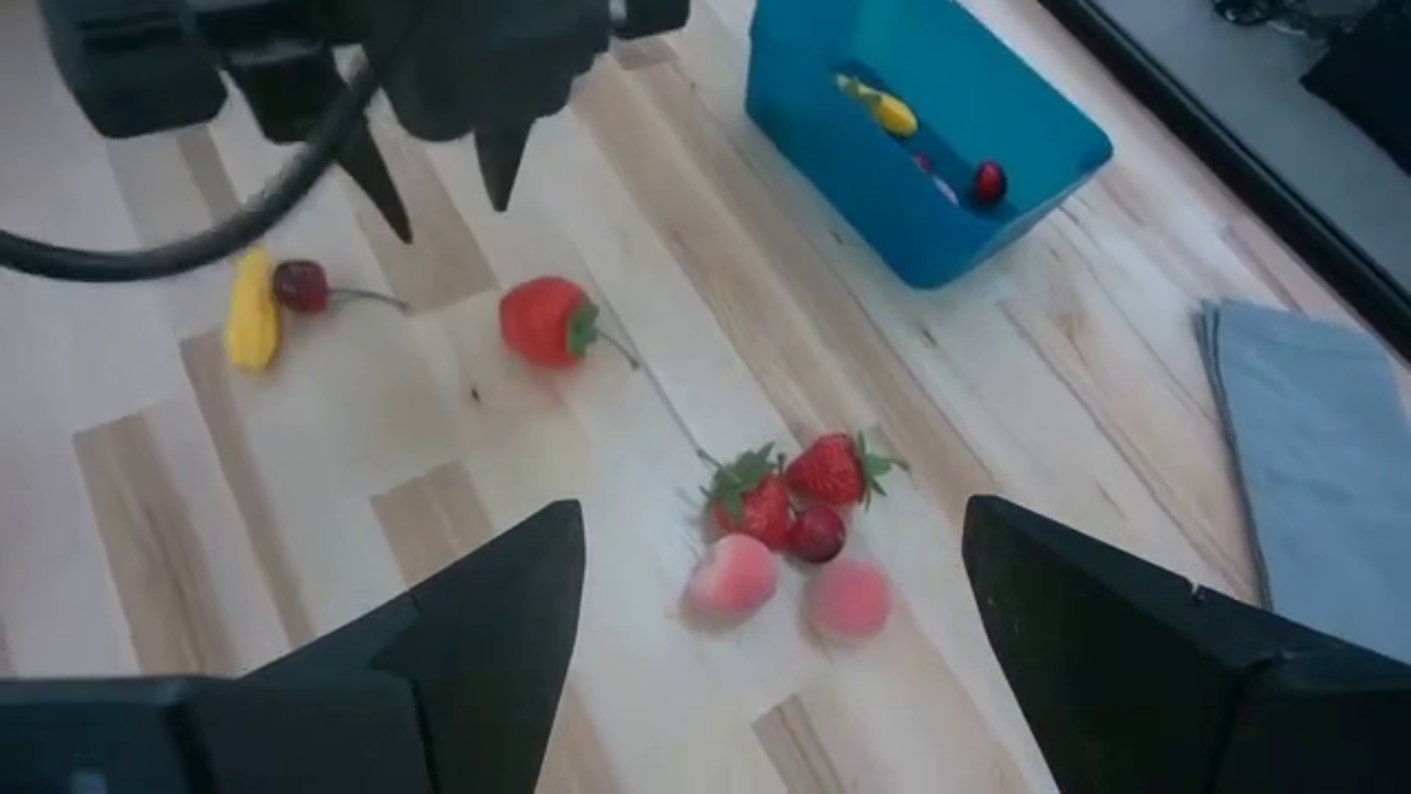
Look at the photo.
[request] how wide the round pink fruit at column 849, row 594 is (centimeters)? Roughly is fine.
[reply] 3 cm
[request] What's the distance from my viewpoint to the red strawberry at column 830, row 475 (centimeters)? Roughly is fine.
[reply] 31 cm
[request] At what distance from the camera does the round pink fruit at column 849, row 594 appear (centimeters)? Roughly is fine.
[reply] 29 cm
